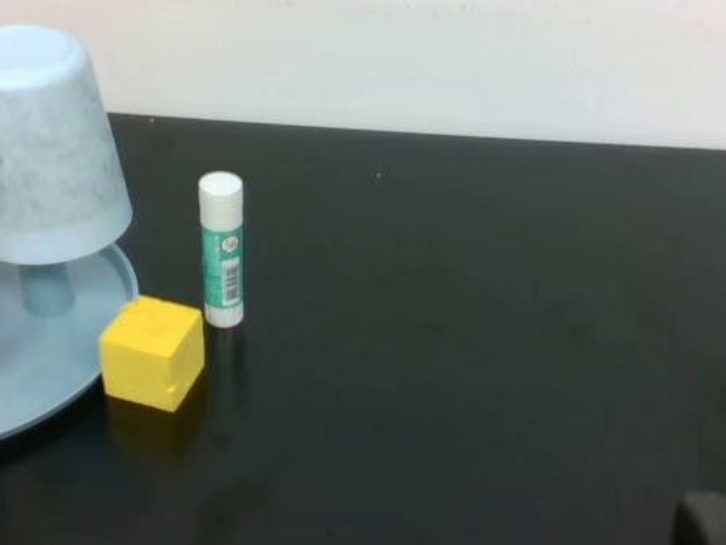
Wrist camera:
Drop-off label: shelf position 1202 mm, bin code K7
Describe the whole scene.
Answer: A pale blue lamp-like object with a round base, a yellow block and an upright white and green glue stick are on a dark, shiny surface. They are all towards the left, and most of the surface to the right is empty. A pale wall runs along the back.
For this image, determine the depth of the spot at pixel (380, 328). Report lengths in mm.
Answer: 466
Is the spot at pixel (650, 55) more remote from the camera than the spot at pixel (273, 422)? Return a boolean.
Answer: True
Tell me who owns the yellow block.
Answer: I can't tell who owns the yellow block from a photo.
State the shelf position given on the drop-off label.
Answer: The shelf position on the label is 1202 mm.
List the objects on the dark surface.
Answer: Pale blue lamp-like object, yellow block, glue stick
Distance of the stand seen at (14, 367) relative to the spot at pixel (273, 422), in mm?
Answer: 117
